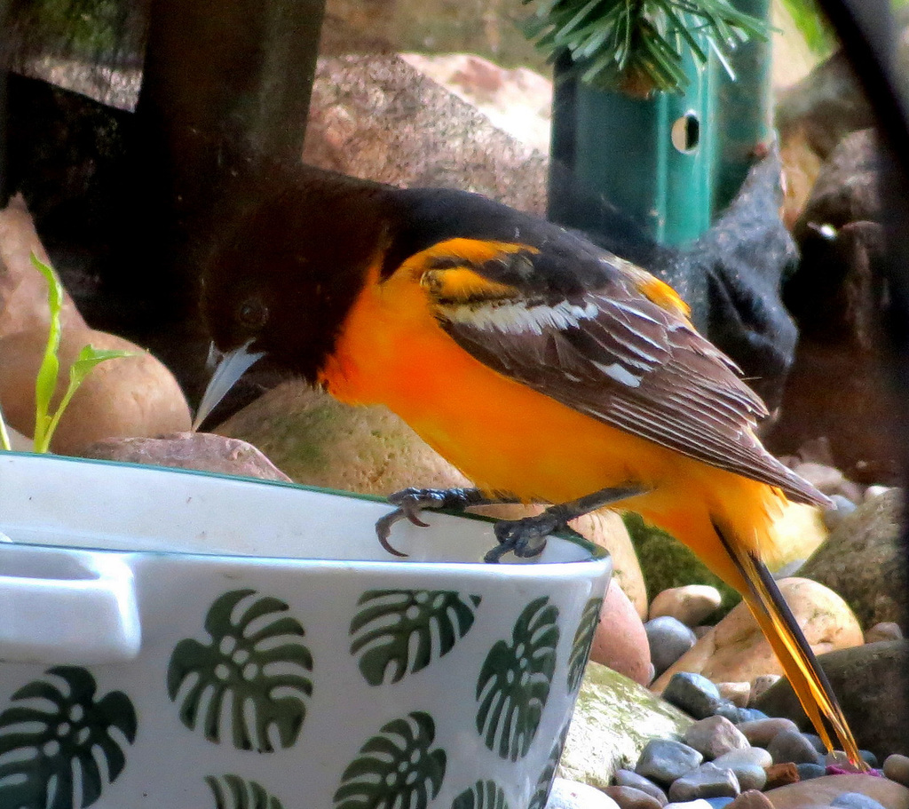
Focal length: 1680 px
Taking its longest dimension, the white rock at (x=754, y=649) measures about 1.8 inches.
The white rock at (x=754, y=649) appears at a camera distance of 14.3 inches.
